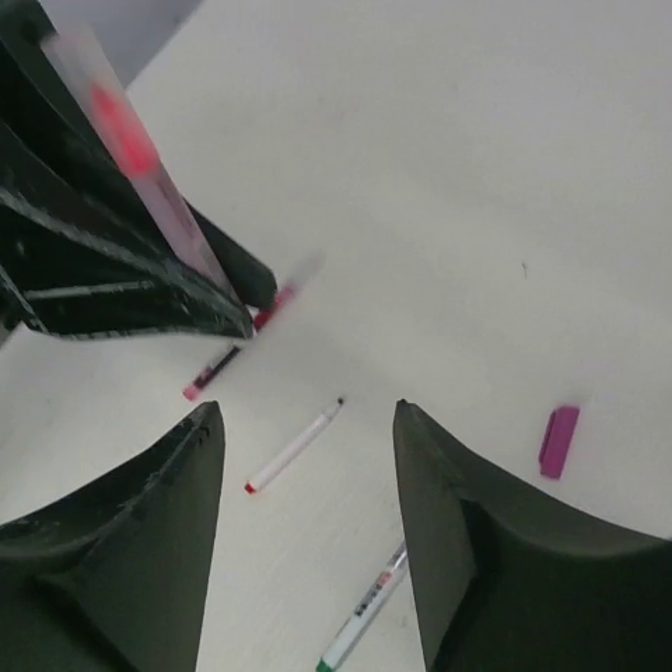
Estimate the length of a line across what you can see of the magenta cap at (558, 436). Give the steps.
Real span ≈ 4.4 cm
Edges: (546, 478), (568, 403)
Span in pixels = √((568 − 546)² + (478 − 403)²) = 78 px
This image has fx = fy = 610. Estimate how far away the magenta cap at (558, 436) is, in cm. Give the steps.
Distance = focal length × real span ÷ span in pixels = 610 × 4.4 ÷ 78 = 34.4 cm
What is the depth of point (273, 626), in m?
0.359
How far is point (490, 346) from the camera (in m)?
0.380
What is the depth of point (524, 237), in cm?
40.1
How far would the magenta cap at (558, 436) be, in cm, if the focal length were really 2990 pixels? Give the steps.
Distance = focal length × real span ÷ span in pixels = 2990 × 4.4 ÷ 78 = 168.7 cm
